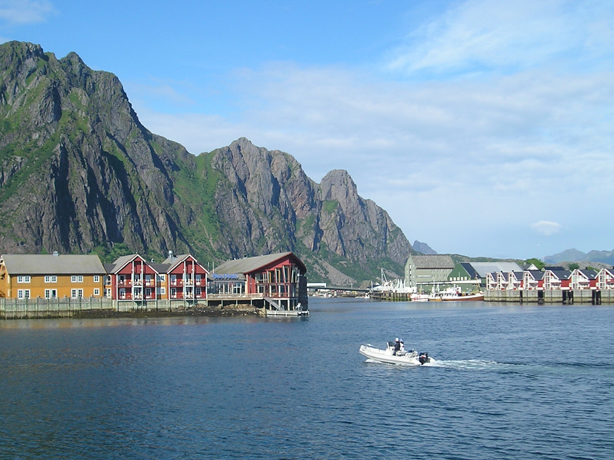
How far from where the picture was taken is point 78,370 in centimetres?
5368

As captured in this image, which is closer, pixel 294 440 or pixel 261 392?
pixel 294 440

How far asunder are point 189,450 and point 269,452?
388cm

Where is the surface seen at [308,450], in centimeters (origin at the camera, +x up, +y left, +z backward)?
(-1052, -6, -2946)

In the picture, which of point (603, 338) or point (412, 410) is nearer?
point (412, 410)

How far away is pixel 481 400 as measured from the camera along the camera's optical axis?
40229 millimetres

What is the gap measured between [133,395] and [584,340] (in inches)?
2166

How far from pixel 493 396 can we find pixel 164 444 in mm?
22326

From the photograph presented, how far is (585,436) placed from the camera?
31102 mm

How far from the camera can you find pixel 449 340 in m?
78.6

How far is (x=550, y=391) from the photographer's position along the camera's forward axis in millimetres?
42653

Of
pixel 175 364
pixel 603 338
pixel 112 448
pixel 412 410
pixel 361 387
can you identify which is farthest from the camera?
pixel 603 338

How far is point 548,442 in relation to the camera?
30.2 m

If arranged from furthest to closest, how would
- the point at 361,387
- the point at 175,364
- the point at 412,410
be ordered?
the point at 175,364, the point at 361,387, the point at 412,410

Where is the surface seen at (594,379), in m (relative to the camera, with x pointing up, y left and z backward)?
(-11.38, -21.87, -47.05)

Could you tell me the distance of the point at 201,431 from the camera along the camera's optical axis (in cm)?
3306

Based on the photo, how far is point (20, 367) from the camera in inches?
2189

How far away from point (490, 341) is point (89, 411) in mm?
52081

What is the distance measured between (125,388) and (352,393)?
16600mm

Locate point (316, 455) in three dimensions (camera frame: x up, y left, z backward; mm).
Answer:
(-10462, -450, -28659)

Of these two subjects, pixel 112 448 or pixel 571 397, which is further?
pixel 571 397

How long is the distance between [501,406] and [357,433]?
11.1 m

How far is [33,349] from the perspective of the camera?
227ft
